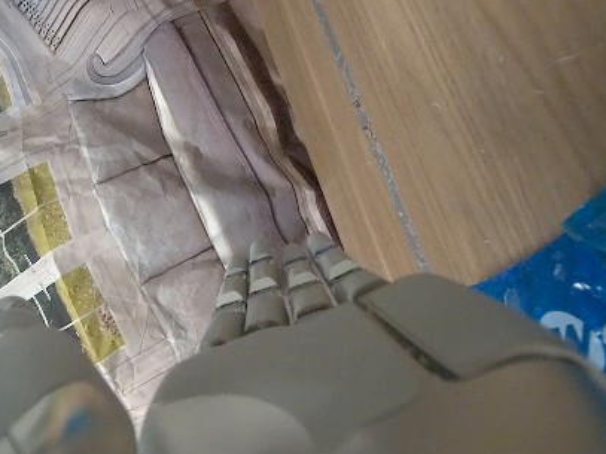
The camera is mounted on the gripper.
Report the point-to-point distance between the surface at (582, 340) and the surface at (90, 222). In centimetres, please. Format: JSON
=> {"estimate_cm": 56.8}
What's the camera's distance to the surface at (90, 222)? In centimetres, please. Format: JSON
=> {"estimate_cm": 49.1}
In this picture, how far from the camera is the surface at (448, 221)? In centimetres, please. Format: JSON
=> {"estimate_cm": 26.0}
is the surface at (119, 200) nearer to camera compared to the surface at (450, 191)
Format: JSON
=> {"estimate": false}
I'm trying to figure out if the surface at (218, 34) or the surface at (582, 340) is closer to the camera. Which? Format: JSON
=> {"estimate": "surface at (582, 340)"}
